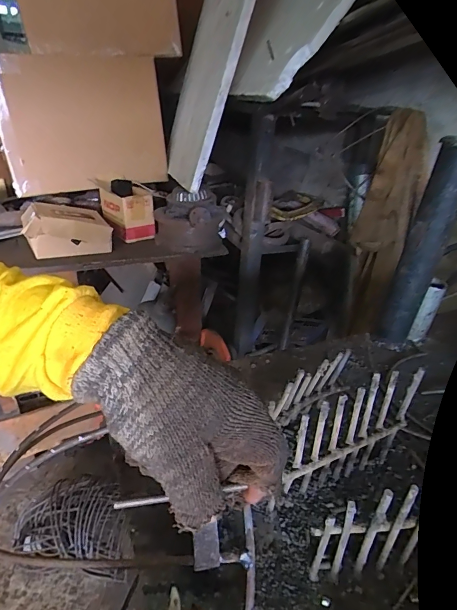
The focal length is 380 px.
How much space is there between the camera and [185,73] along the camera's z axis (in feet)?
4.28

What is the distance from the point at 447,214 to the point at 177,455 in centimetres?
43.3

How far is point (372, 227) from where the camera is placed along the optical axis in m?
0.97

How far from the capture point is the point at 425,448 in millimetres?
416

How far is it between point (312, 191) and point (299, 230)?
1.032ft

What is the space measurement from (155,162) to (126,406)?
136.3 cm

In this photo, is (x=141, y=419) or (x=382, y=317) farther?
(x=382, y=317)

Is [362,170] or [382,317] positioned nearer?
[382,317]

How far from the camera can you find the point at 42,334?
21.5 cm

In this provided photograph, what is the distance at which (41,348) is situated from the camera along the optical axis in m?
0.22

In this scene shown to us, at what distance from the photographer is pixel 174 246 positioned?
1180mm

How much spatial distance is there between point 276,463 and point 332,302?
3.670ft

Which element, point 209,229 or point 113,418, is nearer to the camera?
point 113,418

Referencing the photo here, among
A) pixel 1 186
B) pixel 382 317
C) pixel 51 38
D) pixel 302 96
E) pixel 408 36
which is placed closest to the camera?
pixel 382 317

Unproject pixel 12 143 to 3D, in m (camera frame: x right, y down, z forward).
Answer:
(-0.706, -0.529, 1.230)

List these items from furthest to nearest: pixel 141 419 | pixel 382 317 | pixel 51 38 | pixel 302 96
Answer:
pixel 51 38 > pixel 302 96 > pixel 382 317 > pixel 141 419

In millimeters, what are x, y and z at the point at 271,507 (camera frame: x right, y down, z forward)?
(39, 184, 342)

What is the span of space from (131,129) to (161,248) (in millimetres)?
514

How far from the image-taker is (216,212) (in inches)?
46.41

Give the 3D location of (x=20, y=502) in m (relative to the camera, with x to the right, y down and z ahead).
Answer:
(-0.673, 0.640, 1.218)

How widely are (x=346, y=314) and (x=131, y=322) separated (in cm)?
110.3

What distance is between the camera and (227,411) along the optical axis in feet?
0.72

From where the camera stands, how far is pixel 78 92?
134.2 centimetres
